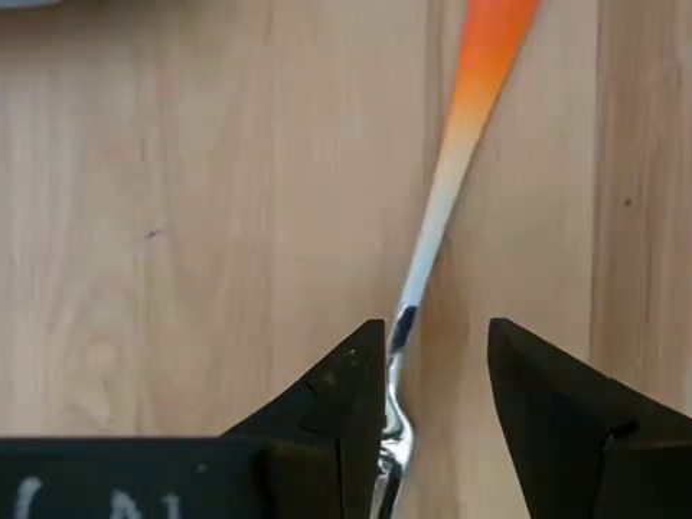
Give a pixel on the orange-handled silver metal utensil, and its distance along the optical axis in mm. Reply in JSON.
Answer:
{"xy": [447, 188], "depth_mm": 140}

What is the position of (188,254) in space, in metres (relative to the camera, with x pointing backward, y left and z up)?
(-0.158, 0.051, 0.002)

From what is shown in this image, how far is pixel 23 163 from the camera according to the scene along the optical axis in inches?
6.71

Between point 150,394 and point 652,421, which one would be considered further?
point 150,394

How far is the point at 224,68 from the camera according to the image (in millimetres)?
155

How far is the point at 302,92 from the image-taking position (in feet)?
0.490

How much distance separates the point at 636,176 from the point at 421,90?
0.069 meters

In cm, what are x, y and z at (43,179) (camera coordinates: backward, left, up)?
(-16.9, 10.3, 2.7)

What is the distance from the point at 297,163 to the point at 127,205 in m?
0.060

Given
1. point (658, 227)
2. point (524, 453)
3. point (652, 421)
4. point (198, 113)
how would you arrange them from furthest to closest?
point (198, 113)
point (658, 227)
point (524, 453)
point (652, 421)

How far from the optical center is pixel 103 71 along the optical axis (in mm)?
164

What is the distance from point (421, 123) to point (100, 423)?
146mm

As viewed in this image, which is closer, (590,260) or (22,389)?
(590,260)

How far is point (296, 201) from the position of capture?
15.0 centimetres

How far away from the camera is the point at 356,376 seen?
77 millimetres

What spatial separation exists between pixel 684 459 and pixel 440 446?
0.354 feet

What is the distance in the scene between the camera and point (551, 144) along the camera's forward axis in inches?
5.28

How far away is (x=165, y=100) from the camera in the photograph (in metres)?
0.159
